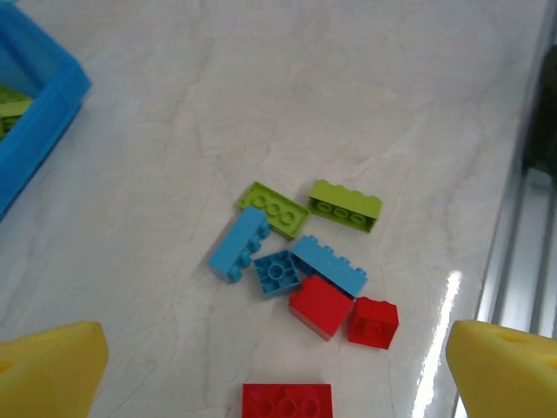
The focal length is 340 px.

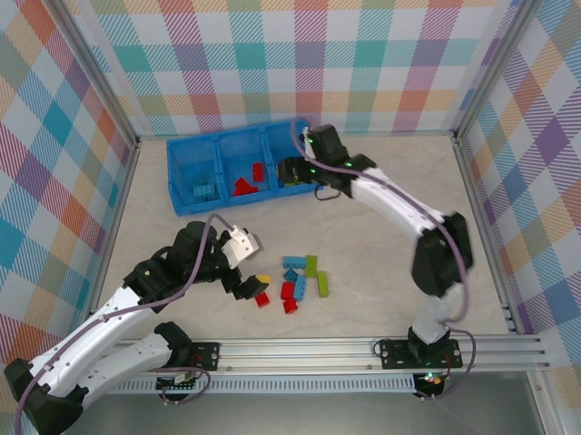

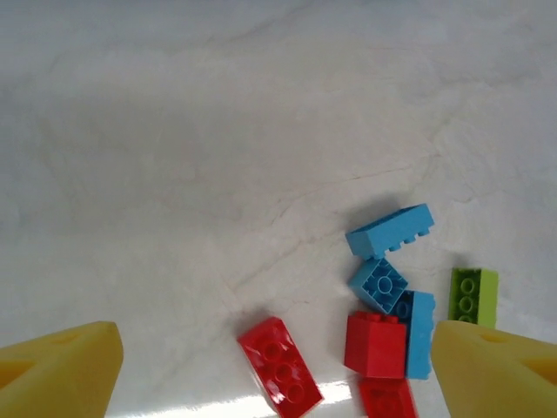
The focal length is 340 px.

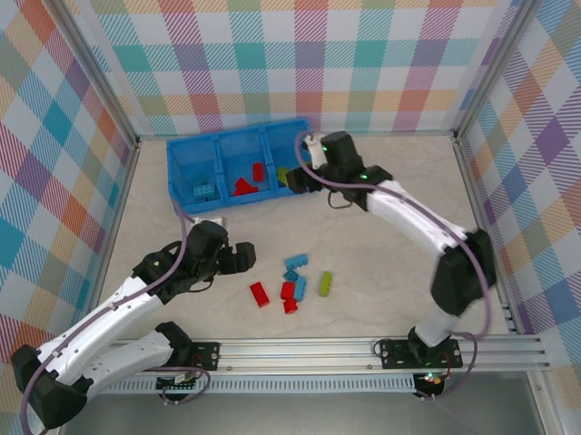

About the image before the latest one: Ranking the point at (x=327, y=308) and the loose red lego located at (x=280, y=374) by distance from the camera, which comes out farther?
the point at (x=327, y=308)
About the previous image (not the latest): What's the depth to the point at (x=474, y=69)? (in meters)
~0.366 meters
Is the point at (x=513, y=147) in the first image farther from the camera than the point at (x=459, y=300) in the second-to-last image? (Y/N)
Y
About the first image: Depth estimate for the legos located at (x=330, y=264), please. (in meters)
~0.277 meters
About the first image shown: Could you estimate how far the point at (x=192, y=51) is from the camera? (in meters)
~0.449 meters
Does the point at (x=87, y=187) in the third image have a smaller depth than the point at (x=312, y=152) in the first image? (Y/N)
Y
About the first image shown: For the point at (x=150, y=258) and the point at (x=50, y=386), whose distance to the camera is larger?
the point at (x=150, y=258)
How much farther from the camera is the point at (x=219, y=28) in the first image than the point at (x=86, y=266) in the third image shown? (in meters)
0.252 meters
